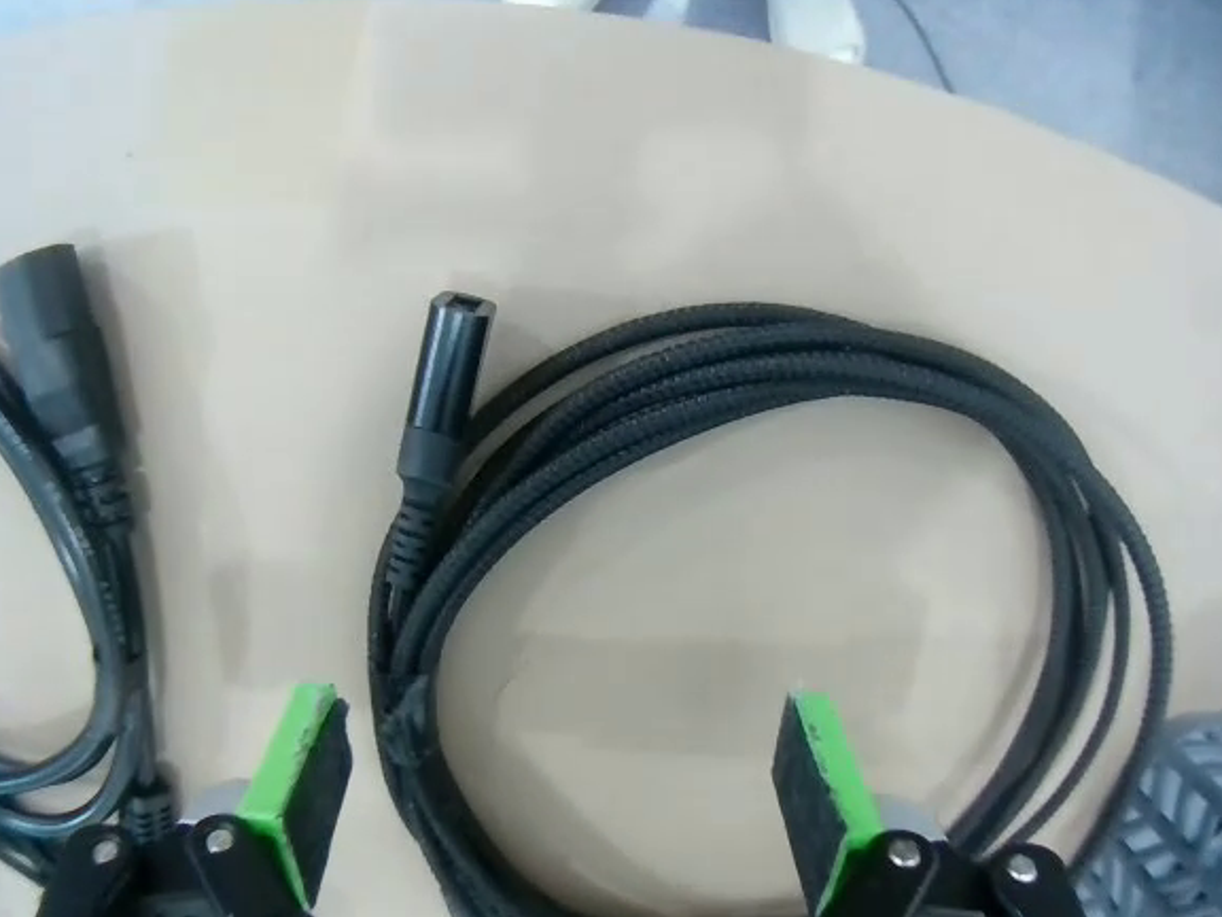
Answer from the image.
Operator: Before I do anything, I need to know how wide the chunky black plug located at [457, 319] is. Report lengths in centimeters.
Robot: Somewhere near 1.0 centimeters.
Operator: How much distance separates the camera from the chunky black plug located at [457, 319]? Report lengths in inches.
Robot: It's about 4.6 inches away.
